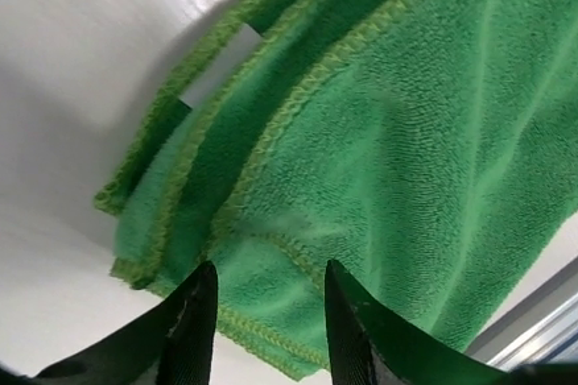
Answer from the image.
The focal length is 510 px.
Q1. If you read the photo like a line of Hebrew text, does the green towel @ column 471, row 59 come after or before the middle?
A1. Before.

Q2. If this image were projected onto a see-through screen, is the green towel @ column 471, row 59 on the left or right for viewers on the projector's side?
A2. Right.

